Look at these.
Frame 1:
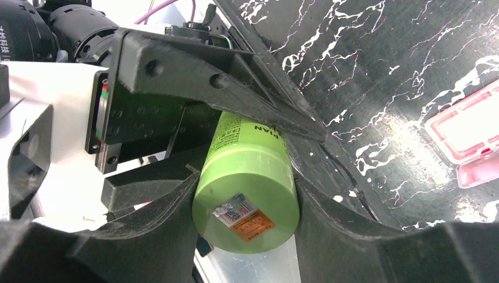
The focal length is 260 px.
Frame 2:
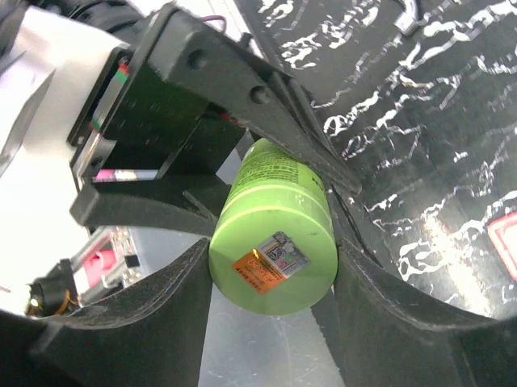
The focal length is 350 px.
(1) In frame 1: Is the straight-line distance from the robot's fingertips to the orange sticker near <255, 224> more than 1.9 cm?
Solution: Yes
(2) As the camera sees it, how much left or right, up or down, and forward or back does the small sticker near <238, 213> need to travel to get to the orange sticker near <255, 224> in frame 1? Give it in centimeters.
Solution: Right by 0.8 cm; down by 0.5 cm; forward by 0.2 cm
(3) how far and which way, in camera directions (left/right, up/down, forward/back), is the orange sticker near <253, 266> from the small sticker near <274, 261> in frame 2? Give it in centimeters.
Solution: Left by 0.8 cm; down by 0.2 cm; forward by 0.1 cm
